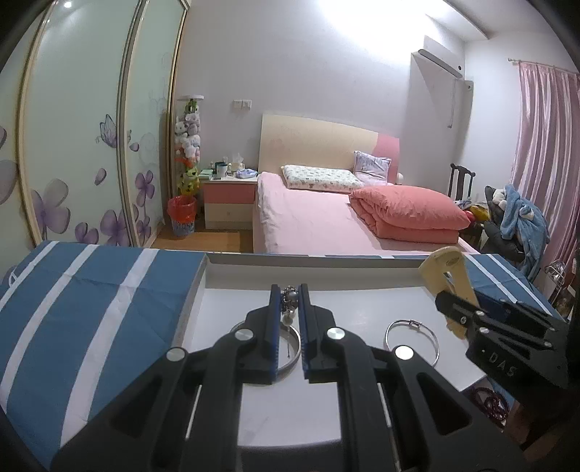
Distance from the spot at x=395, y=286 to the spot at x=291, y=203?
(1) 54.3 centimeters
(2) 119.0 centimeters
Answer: (2)
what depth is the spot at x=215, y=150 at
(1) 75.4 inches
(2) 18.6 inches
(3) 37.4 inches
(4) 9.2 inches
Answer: (1)
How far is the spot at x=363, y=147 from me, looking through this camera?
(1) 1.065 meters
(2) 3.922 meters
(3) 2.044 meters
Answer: (3)
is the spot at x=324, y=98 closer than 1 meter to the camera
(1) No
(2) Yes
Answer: (1)
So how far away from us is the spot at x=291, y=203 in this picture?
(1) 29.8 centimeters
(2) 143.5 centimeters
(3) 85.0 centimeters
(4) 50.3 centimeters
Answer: (2)
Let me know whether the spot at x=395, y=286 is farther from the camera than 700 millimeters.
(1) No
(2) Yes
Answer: (1)
